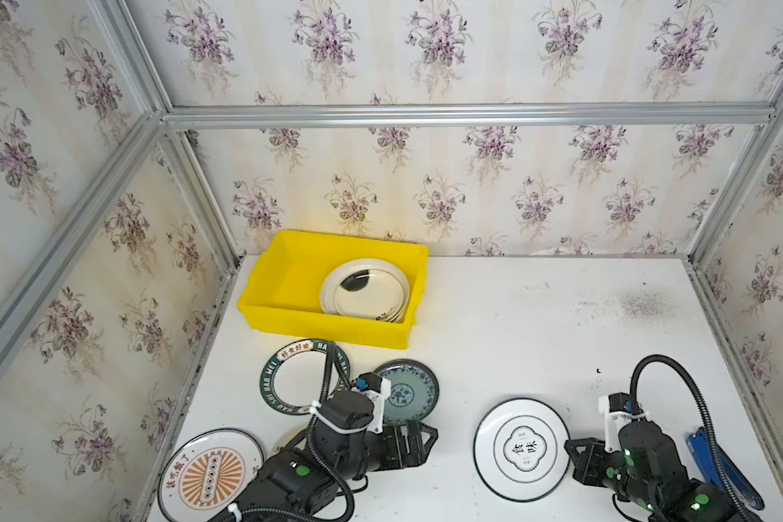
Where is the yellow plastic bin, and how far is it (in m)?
(349, 289), 1.109 m
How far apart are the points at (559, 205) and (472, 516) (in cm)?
73.6
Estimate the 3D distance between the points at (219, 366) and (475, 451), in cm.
56.6
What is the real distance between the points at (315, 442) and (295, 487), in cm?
6.7
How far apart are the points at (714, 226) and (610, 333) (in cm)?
39.4
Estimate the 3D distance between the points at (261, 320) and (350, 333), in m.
0.191
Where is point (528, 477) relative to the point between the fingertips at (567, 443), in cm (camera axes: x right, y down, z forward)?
-6.4, 6.1, 1.1
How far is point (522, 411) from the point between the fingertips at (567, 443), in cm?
10.3
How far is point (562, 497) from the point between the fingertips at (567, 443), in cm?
10.3
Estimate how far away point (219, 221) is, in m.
1.165
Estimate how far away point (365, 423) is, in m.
0.644
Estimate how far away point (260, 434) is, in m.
0.924
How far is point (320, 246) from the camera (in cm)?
118.3
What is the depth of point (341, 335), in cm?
106.0
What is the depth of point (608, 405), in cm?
77.9
